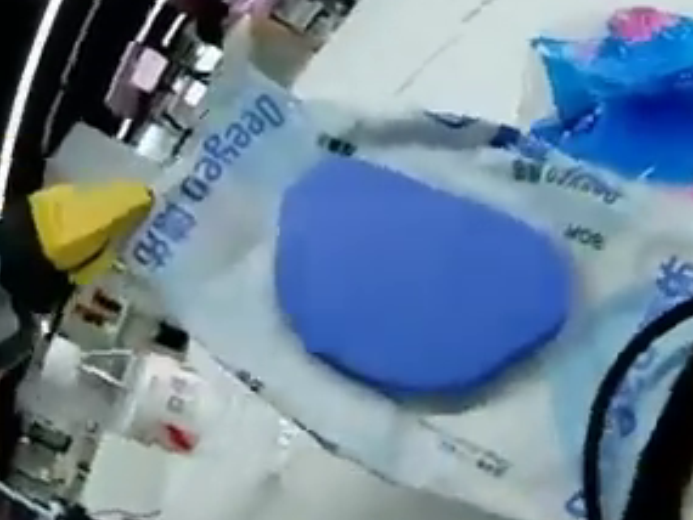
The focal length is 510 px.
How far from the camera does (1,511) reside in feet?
1.69

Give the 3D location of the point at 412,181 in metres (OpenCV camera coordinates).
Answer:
(0.024, -0.030, 0.189)

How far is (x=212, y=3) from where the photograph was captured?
292.7cm

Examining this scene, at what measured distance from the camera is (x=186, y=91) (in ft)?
11.36

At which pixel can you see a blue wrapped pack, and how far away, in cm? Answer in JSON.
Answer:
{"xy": [691, 95], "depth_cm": 15.2}

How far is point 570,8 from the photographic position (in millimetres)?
284

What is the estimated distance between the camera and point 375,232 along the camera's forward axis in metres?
0.18

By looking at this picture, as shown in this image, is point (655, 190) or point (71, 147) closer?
point (655, 190)

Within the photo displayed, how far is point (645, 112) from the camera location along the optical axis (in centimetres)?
17.1

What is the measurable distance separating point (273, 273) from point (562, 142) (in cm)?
13.8

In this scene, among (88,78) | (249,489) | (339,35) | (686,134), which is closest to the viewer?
(686,134)

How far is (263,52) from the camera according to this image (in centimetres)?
233.3

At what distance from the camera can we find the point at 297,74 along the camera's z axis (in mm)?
2444

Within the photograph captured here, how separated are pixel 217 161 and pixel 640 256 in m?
0.16

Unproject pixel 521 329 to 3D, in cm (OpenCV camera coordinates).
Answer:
(5.5, 2.1, 15.4)

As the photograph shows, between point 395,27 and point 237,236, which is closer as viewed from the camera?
point 237,236

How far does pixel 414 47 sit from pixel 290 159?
1.178ft

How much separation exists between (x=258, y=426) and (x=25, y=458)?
5636mm
